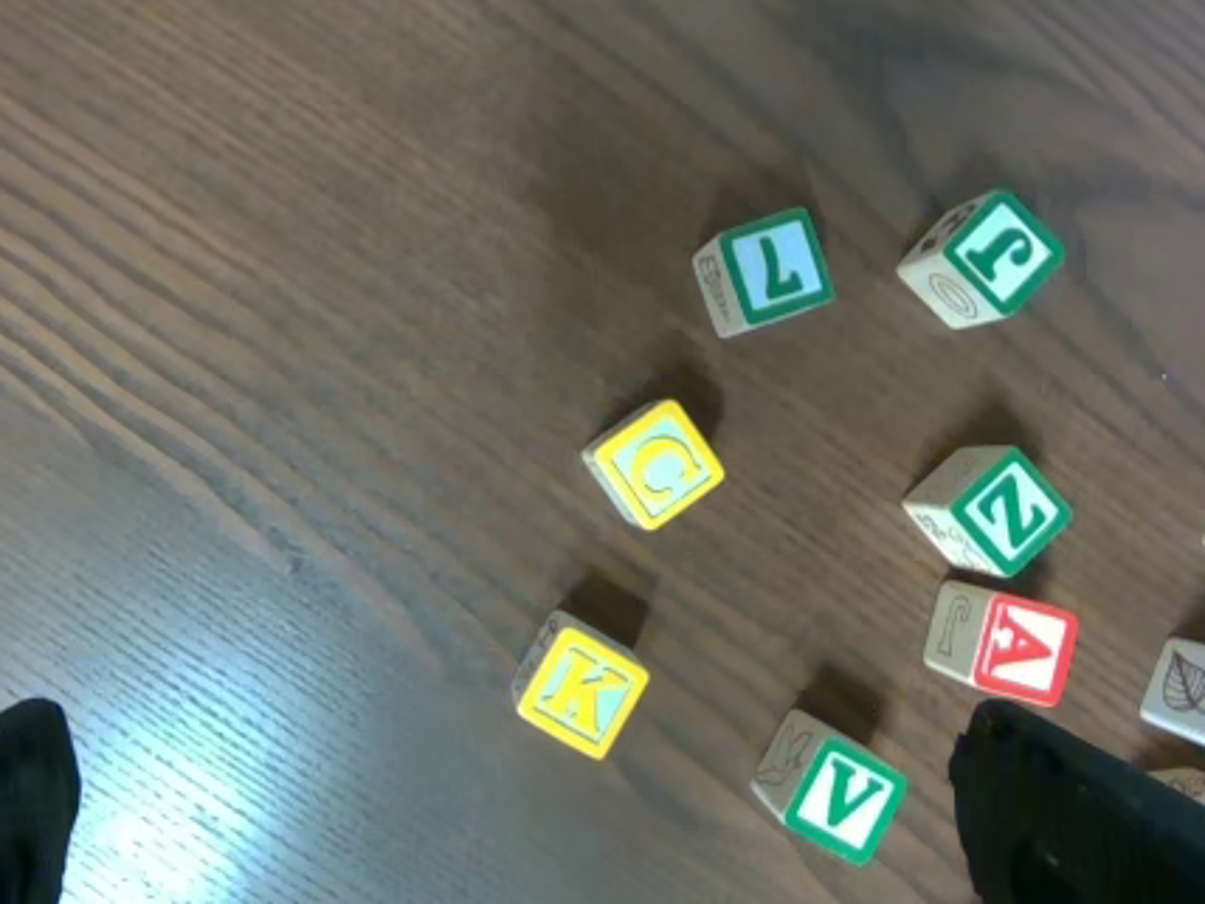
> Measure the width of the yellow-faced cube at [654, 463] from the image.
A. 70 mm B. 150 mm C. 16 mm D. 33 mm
D. 33 mm
